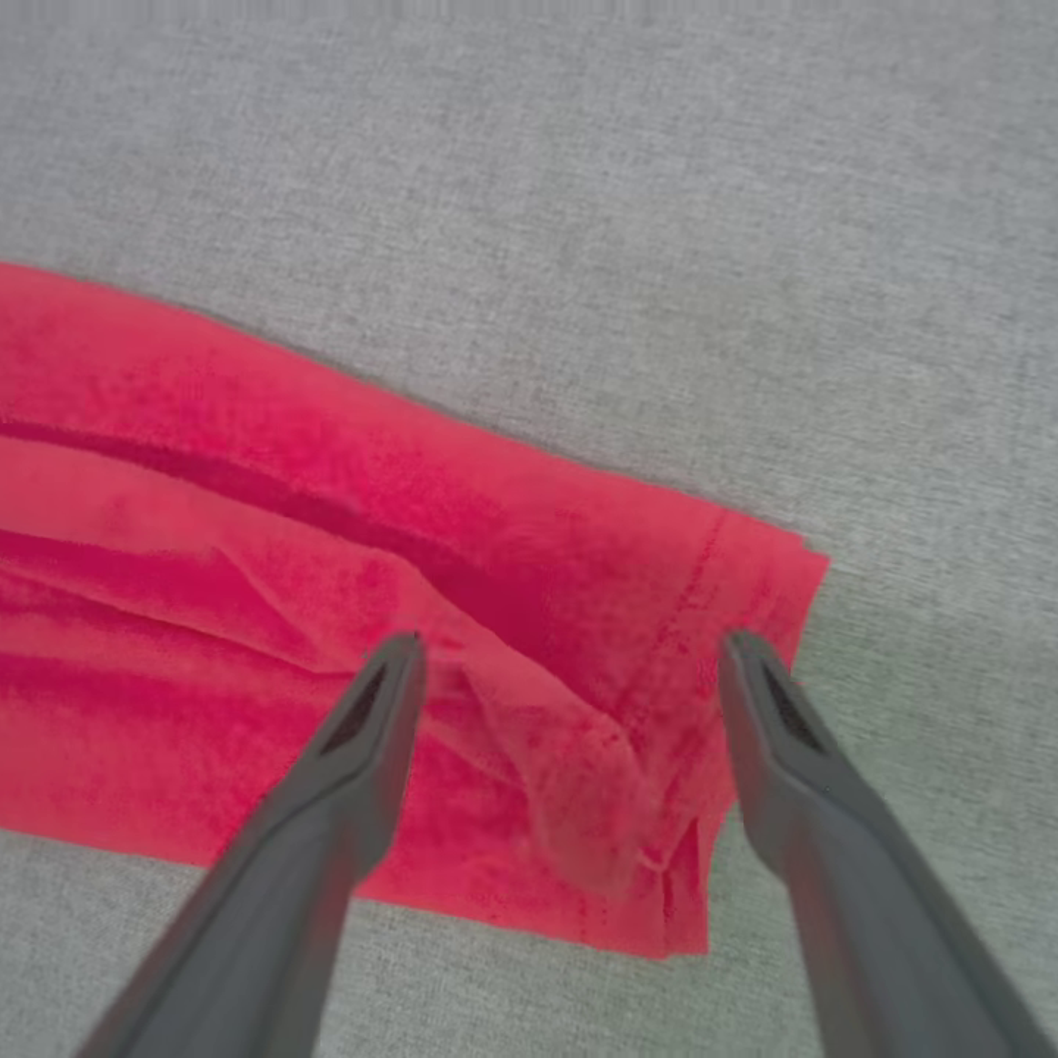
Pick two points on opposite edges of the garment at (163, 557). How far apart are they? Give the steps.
True size ≈ 12.4 cm
Opposite edges: (82, 842), (229, 328)
Size in the image = sqrt((229 - 82)^2 + (842 - 328)^2) = 535 px
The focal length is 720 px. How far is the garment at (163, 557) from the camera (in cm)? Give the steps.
Distance = focal length * true size / size in the image = 720 * 12.4 / 535 = 16.7 cm
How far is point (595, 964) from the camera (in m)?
0.160
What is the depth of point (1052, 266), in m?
0.178
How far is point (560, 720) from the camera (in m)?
0.145
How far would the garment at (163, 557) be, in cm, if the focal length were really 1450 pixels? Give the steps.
Distance = focal length * true size / size in the image = 1450 * 12.4 / 535 = 33.6 cm
